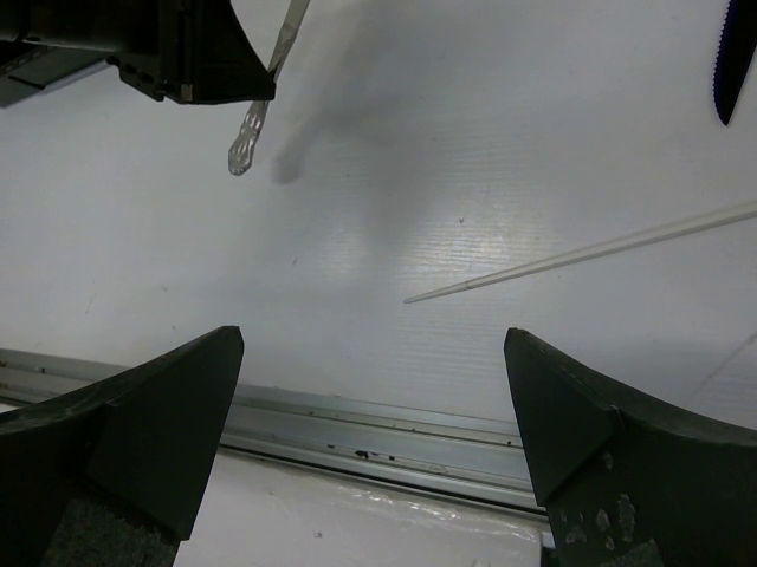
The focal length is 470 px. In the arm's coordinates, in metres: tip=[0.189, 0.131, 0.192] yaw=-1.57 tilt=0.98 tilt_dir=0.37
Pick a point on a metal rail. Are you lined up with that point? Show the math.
Metal rail: at (379, 421)
Where the gripper would land if it went straight down: (511, 313)
Offset right in the image ≈ -0.103 m
Offset up in the image ≈ -0.087 m
Image right, in the arm's axes = (cos(yaw), sin(yaw)) = (cos(-1.57), sin(-1.57)) = (0.001, -1.000)
Image up, in the arm's axes = (-sin(yaw), cos(yaw)) = (1.000, 0.001)
Move = offset right × image right + offset up × image up = -0.103 × (0.001, -1.000) + (-0.087) × (1.000, 0.001) = (-0.087, 0.103) m
Target = tip + move = (0.189, 0.131) + (-0.087, 0.103) = (0.102, 0.234) m
Distance to move = √((-0.087)² + 0.103²) = 0.135 m
Lined up (within 0.02 m)? 0.135 ≥ 0.02, so no
